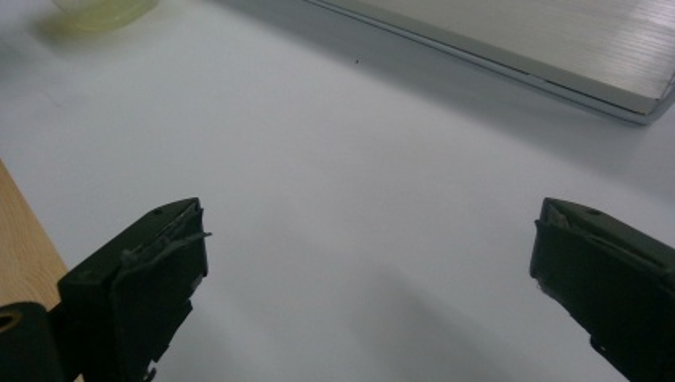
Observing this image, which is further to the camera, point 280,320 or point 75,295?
point 280,320

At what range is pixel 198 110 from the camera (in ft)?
0.72

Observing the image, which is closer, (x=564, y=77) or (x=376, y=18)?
(x=564, y=77)

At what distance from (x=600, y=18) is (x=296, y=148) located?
202 mm

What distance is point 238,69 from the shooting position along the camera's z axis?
0.793 feet

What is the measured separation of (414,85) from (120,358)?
0.20m

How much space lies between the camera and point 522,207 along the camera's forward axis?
0.16 metres

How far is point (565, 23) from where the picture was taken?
0.692 ft

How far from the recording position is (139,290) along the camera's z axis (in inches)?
2.54

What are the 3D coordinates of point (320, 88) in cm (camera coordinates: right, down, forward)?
(-1.0, -6.5, 22.2)

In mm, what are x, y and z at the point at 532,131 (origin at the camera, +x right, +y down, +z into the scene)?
(105, -32, 185)

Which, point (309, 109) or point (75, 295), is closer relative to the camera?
point (75, 295)

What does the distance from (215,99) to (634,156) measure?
0.775 feet

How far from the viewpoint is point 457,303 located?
5.45 inches

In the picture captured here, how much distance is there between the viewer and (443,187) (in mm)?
170

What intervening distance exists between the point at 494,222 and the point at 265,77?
16.9cm

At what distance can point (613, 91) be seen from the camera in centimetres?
17.6
